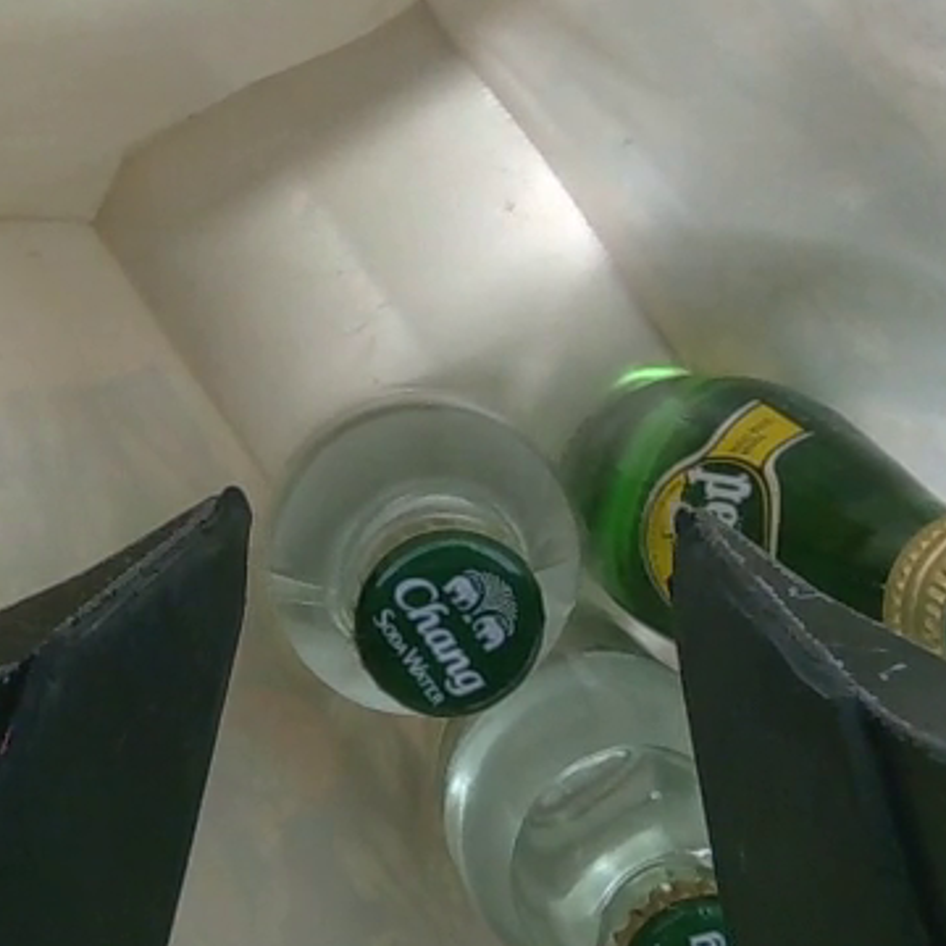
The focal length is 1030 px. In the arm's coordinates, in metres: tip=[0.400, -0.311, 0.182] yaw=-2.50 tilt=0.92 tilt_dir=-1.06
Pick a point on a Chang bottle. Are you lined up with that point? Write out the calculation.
Chang bottle: at (424, 529)
Where the gripper would land if lowered vertically: (457, 525)
Offset right in the image ≈ -0.006 m
Offset up in the image ≈ -0.001 m
Image right, in the arm's axes = (cos(yaw), sin(yaw)) = (cos(-2.50), sin(-2.50)) = (-0.801, -0.598)
Image up, in the arm's axes = (-sin(yaw), cos(yaw)) = (0.598, -0.801)
Move = offset right × image right + offset up × image up = -0.006 × (-0.801, -0.598) + (-0.001) × (0.598, -0.801) = (0.004, 0.004) m
New position = tip + move = (0.400, -0.311) + (0.004, 0.004) = (0.404, -0.307) m
Length of the move = √(0.004² + 0.004²) = 0.006 m
Lined up (within 0.02 m)? 0.006 < 0.02, so yes
